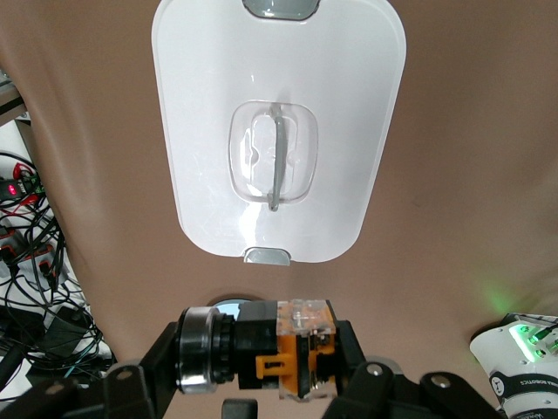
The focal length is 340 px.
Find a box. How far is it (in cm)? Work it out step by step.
Position in the image: (200, 88)
Edge pixels: (164, 132), (387, 132)
Span in pixels = 387 − 164 = 223 px
Real span ≈ 23.8 cm
Distance = focal length × real span ÷ span in pixels = 340 × 23.8 ÷ 223 = 36.3 cm
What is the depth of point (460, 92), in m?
0.474
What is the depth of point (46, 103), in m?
0.503
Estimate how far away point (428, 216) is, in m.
0.606
